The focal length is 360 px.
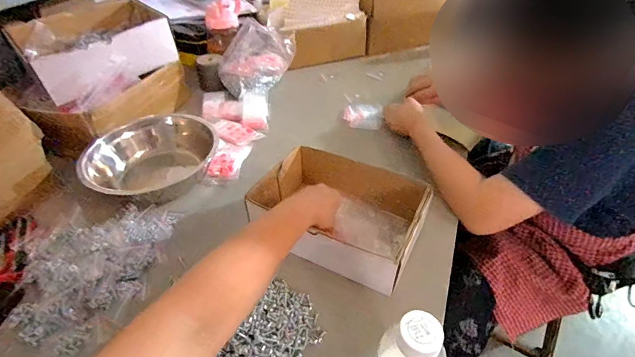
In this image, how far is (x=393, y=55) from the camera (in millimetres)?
1163

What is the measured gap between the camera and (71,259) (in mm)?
535

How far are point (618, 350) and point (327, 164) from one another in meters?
1.386

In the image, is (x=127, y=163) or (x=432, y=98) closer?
(x=127, y=163)

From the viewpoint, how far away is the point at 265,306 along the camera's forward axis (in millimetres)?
479

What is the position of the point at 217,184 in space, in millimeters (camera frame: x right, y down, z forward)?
(-199, 11, 710)

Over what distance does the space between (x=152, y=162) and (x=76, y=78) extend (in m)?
0.218

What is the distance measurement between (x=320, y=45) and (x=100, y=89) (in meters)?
0.616

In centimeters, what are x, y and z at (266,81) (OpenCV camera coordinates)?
(-14.0, -27.0, 99.5)

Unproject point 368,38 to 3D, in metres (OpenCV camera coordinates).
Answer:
(0.171, -0.467, 1.200)

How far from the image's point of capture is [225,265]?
353mm

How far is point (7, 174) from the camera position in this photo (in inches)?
24.04

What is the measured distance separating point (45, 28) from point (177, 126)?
0.412 m

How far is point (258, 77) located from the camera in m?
0.978

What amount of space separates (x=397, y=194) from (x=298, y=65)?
64.5 centimetres

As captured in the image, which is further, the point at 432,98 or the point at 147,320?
the point at 432,98

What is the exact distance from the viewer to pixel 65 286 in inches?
19.95

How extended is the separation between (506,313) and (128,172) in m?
0.858

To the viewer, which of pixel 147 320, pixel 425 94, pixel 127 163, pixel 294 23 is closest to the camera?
pixel 147 320

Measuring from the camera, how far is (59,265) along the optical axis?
1.739 ft

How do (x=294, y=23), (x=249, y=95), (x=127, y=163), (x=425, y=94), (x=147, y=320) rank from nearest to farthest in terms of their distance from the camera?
(x=147, y=320), (x=127, y=163), (x=425, y=94), (x=249, y=95), (x=294, y=23)

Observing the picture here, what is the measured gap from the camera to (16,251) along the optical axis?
564 millimetres
